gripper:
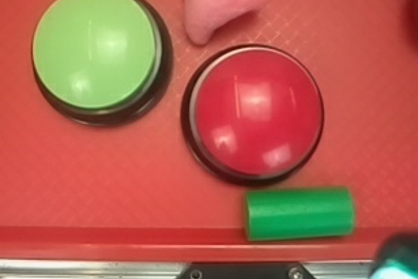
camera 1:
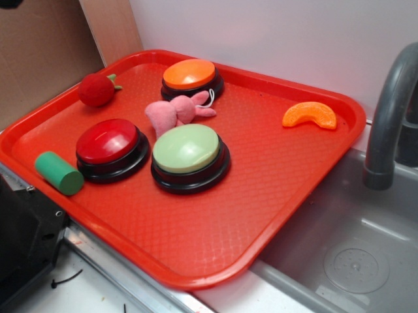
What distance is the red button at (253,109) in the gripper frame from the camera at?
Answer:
249 millimetres
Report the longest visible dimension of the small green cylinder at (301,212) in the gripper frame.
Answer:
64 millimetres
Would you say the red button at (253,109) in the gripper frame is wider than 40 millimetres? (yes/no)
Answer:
yes
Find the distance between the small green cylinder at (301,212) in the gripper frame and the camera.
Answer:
259 millimetres
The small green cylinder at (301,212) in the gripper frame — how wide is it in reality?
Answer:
29 millimetres
